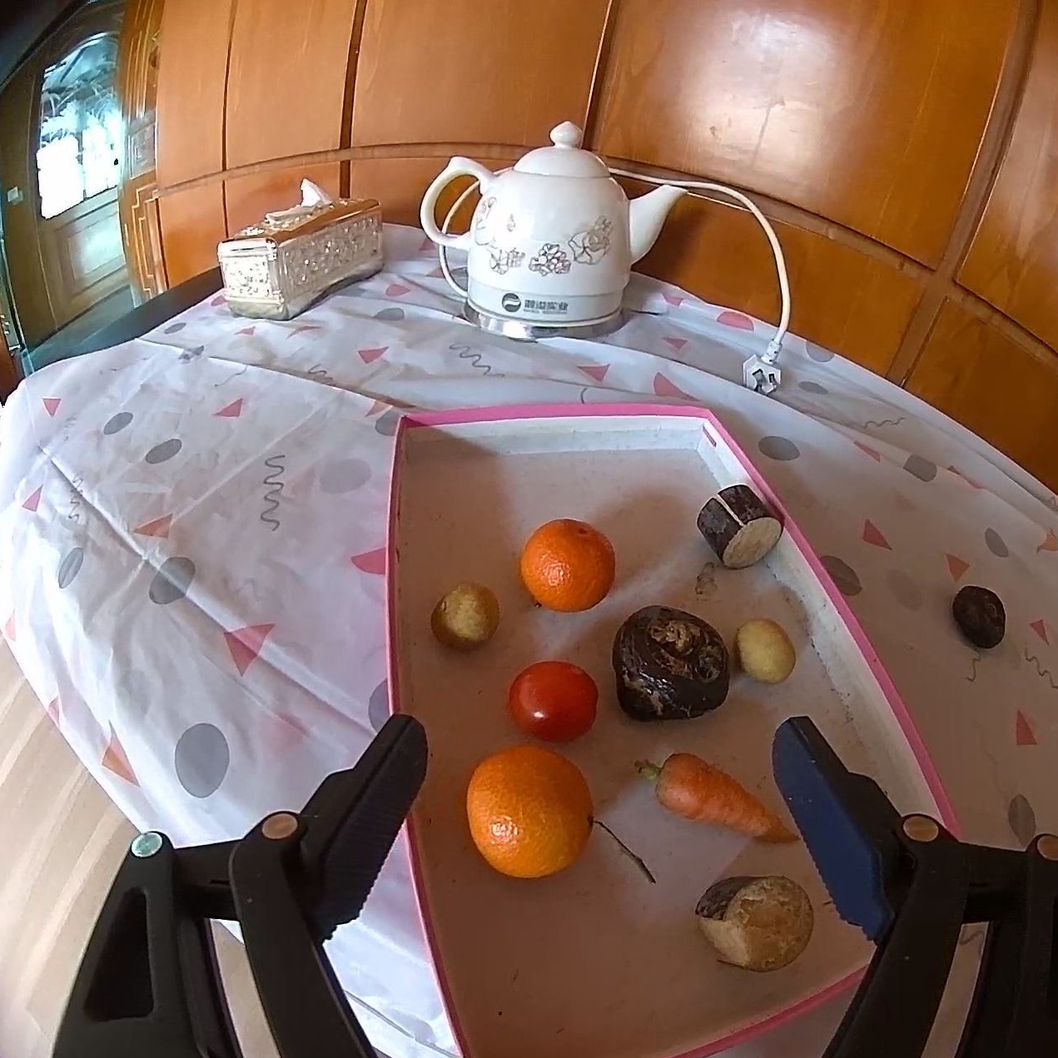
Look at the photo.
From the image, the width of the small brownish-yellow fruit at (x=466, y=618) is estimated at 2.7cm.
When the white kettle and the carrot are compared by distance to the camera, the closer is the carrot.
